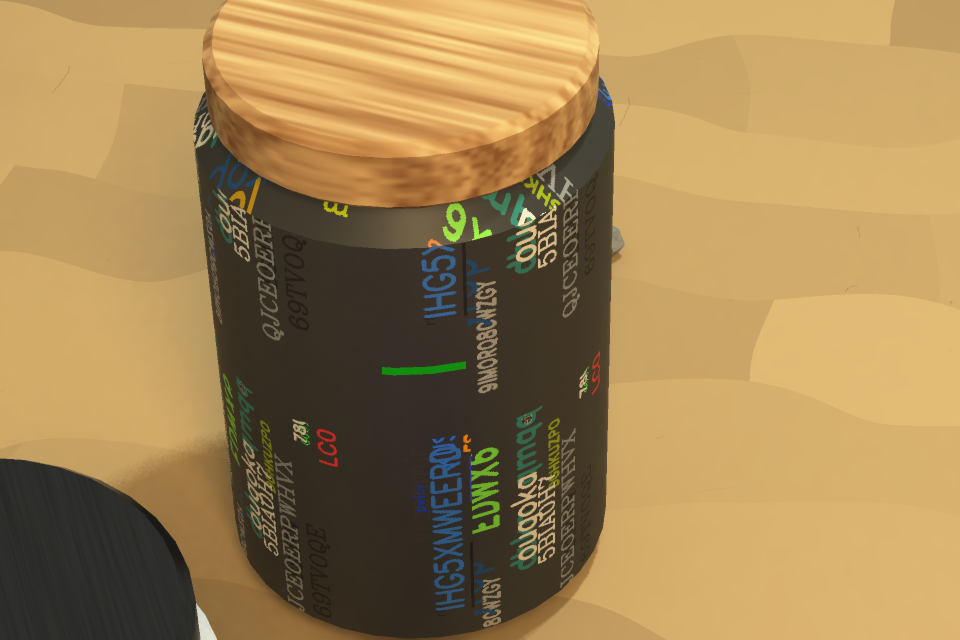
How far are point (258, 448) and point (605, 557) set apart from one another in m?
0.086

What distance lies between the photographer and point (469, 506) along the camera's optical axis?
49.4cm

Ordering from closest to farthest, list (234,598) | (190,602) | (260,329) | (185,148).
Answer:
(190,602)
(260,329)
(234,598)
(185,148)

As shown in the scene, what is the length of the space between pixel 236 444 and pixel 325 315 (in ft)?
0.194

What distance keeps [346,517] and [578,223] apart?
7.9cm

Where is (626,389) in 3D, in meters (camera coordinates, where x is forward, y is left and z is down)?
(0.584, -0.034, 0.016)

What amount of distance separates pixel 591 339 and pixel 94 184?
20.2 centimetres

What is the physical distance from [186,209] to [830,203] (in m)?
0.165

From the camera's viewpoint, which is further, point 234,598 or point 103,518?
point 234,598

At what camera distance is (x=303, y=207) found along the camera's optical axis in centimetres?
45.4

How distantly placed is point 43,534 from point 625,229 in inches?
10.81

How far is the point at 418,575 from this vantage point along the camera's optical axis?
0.505 meters

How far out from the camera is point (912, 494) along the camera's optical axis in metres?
0.556

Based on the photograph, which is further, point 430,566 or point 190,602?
point 430,566

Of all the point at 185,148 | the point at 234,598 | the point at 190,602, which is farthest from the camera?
the point at 185,148

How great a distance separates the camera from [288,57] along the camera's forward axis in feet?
1.517

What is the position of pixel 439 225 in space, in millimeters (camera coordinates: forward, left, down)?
(451, 7, -17)

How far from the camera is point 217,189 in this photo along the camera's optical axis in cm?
46.6

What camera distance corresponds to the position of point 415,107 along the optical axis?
0.450 metres

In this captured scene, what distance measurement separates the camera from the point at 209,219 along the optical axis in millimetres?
477

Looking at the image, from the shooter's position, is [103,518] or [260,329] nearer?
[103,518]

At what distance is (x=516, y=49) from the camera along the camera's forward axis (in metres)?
0.463

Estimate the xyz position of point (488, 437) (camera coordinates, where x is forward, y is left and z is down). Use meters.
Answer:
(0.484, -0.002, 0.023)
